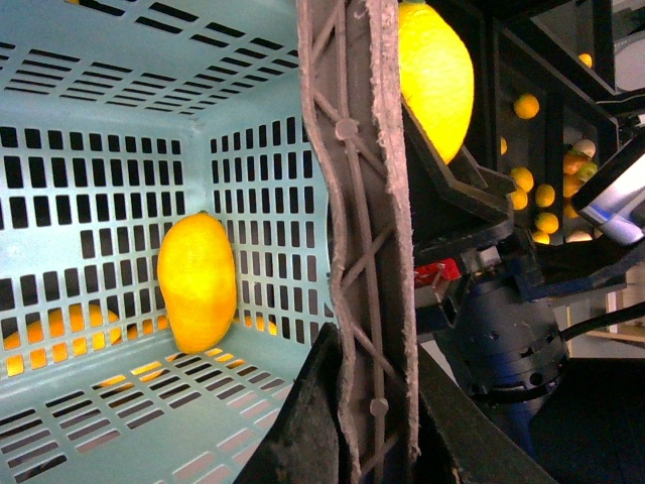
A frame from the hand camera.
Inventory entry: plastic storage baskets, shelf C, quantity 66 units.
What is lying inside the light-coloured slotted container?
A yellow-orange fruit
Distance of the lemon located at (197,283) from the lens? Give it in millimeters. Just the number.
311
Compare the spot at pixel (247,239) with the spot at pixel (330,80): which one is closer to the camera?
spot at pixel (330,80)
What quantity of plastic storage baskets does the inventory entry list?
66 units
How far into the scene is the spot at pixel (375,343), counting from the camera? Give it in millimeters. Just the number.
72
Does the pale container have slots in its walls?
Yes, it does.
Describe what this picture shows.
A wrist-camera view looks down on a pale slotted plastic basket with a yellow-orange fruit in it, with part of a robot gripper in the foreground and more yellow and orange fruit in the background.
